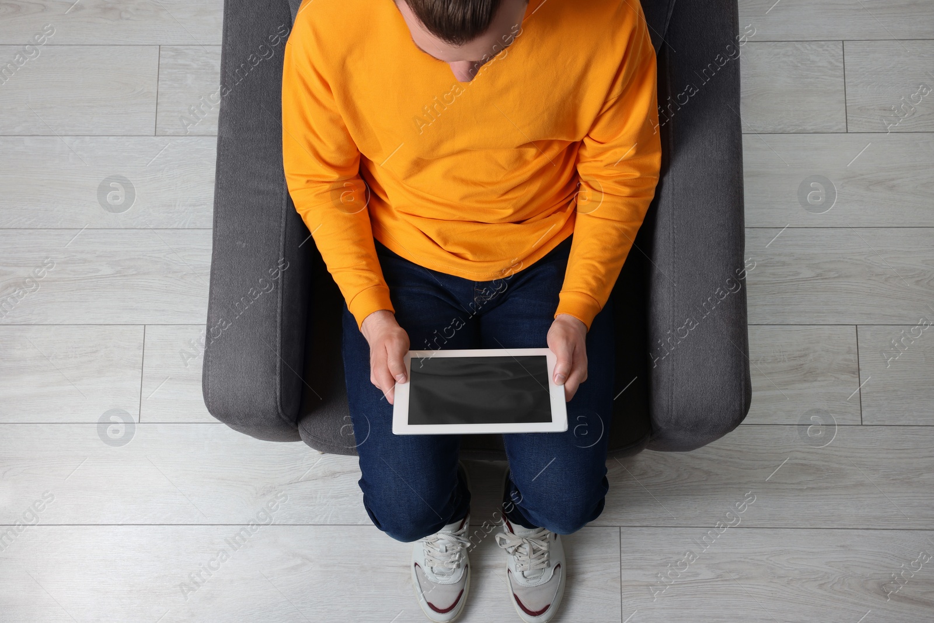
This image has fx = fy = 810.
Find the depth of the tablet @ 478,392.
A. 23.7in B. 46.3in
B.
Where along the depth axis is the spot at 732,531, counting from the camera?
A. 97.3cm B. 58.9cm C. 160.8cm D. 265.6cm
C.
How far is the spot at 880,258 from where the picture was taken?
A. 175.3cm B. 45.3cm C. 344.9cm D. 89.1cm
A.
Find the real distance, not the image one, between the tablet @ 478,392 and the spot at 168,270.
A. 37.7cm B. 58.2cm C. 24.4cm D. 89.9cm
D.
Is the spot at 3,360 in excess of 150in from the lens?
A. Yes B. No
B.
